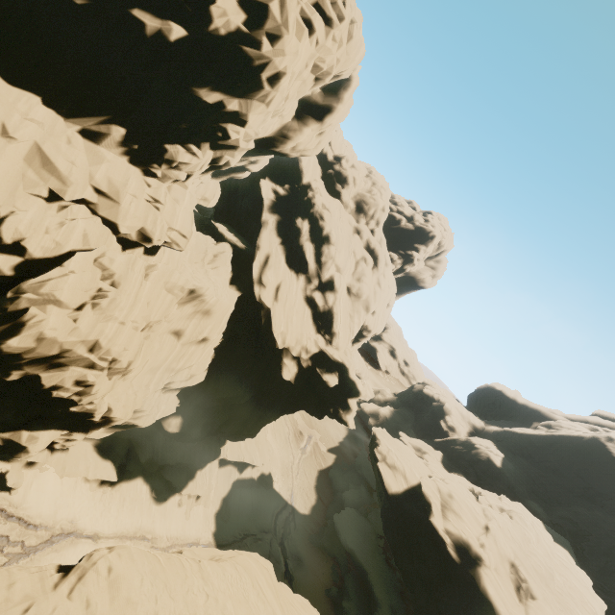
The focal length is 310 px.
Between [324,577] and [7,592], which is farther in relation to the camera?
[324,577]

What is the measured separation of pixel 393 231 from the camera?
59.6m

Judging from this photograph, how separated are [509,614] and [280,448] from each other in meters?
34.6

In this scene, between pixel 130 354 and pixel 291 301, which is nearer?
pixel 130 354

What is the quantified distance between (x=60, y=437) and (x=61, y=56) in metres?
21.3

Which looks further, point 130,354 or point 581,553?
point 581,553

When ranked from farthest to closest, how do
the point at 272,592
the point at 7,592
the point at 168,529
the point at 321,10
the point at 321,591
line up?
the point at 321,591, the point at 168,529, the point at 272,592, the point at 321,10, the point at 7,592

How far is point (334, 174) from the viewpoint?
45.9 m

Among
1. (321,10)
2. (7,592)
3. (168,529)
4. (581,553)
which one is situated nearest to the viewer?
(7,592)

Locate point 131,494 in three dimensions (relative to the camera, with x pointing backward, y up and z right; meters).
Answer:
(-27.80, -16.90, -15.94)

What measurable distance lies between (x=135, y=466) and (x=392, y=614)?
3383cm

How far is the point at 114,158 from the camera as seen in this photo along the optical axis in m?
16.2

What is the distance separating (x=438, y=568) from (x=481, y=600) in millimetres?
4423

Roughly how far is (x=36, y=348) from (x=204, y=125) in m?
14.3

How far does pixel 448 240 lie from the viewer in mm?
68250

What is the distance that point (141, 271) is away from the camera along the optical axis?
17.3 m

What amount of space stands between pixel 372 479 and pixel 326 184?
176ft

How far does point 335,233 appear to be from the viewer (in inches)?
1543

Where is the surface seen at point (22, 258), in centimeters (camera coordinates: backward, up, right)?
(-1369, 216, -1268)

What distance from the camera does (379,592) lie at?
120 feet

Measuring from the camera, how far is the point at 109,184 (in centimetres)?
1594

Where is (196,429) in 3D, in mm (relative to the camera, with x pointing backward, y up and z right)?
(-30500, -12057, -11009)

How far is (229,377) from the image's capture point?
31.7 metres
